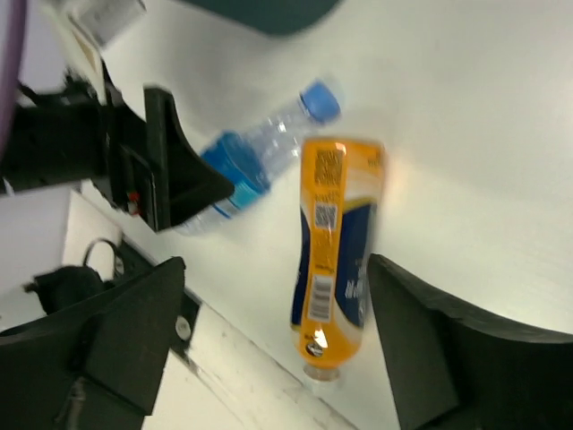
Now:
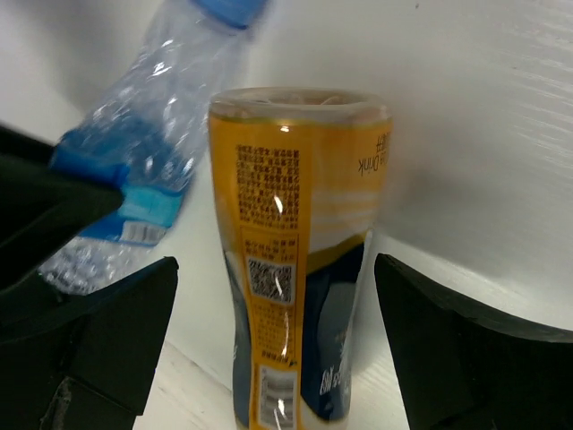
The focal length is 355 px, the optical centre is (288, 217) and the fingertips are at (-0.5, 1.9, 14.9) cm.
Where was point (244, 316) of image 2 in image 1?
[307, 244]
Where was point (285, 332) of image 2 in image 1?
[329, 249]
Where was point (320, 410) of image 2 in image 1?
[344, 309]
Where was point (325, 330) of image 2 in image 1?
[350, 252]
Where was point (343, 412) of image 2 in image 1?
[360, 324]
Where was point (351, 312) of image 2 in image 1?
[364, 249]
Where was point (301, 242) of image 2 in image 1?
[341, 194]
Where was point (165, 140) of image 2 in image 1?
[260, 162]
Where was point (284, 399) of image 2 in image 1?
[324, 297]
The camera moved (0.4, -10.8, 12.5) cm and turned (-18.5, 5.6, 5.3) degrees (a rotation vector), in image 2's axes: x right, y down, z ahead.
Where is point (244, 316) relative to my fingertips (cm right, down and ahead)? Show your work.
In image 1: (307, 244)
Lens distortion: small
With the camera's turn undone = (307, 244) rotated by (18.5, -5.6, -5.3) degrees = (269, 127)
Disparity in y = 127 − 316 = -189 px
Pixels from centre = 127 − 217 = -90 px
Depth = (focal length × move down − pixels from centre × move ahead) / disparity = (355 × (-10.8) − (-90) × 12.5) / (-189) = (-3834 − (-1125)) / (-189) = -2709 / (-189) = 14.3 cm
Right of the camera = (x − centre x) × depth / focal length = (244 − 288) × 14.3 / 355 = -1.8 cm
Down from the camera = (y − centre y) × depth / focal length = (316 − 217) × 14.3 / 355 = 4.0 cm
From the fingertips = (right, down, depth) − fingertips = (-1.8, 4.0, 14.3) − (-0.5, 1.9, 14.9) = (-1.3, 2.1, -0.6) cm
Between the fingers? yes
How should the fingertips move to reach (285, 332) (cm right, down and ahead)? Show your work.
In image 1: (329, 249)
Lens distortion: small
With the camera's turn undone = (329, 249) rotated by (18.5, -5.6, -5.3) degrees = (292, 131)
Disparity in y = 131 − 332 = -201 px
Pixels from centre = 131 − 217 = -86 px
Depth = (focal length × move down − pixels from centre × move ahead) / disparity = (355 × (-10.8) − (-86) × 12.5) / (-201) = (-3834 − (-1075)) / (-201) = -2759 / (-201) = 13.7 cm
Right of the camera = (x − centre x) × depth / focal length = (285 − 288) × 13.7 / 355 = -0.1 cm
Down from the camera = (y − centre y) × depth / focal length = (332 − 217) × 13.7 / 355 = 4.4 cm
From the fingertips = (right, down, depth) − fingertips = (-0.1, 4.4, 13.7) − (-0.5, 1.9, 14.9) = (0.4, 2.5, -1.2) cm
Between the fingers? maybe
